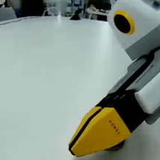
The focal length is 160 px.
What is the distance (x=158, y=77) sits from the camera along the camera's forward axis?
11.3 cm

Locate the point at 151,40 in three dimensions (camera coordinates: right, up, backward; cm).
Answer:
(7.4, 4.1, -14.4)

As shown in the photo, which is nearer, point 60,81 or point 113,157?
point 113,157

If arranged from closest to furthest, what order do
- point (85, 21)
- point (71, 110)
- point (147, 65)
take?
point (147, 65)
point (71, 110)
point (85, 21)

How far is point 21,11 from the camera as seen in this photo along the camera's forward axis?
242.6 cm

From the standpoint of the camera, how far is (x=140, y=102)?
0.116m

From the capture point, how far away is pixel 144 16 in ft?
0.436

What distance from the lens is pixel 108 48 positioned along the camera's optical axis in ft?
1.812

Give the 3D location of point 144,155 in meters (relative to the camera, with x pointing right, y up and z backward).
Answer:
(0.085, -0.086, -0.168)

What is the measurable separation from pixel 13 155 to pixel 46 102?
0.106 meters

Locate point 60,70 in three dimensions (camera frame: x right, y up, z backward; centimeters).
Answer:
(-4.3, 2.1, -34.1)

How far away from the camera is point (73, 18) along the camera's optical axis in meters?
1.332

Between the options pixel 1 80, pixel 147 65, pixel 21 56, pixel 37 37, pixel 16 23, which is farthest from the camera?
pixel 16 23

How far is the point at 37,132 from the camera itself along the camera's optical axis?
0.178 m

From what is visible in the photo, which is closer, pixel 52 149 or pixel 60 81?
pixel 52 149

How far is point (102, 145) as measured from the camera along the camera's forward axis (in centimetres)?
11.6

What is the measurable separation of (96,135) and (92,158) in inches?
2.29

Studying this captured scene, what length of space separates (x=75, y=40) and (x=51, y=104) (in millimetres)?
414

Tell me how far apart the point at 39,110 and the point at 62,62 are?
0.191 metres

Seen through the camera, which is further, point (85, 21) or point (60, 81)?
point (85, 21)

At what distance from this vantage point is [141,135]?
196mm

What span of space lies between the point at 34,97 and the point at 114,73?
201 millimetres

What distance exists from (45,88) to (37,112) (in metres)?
0.064
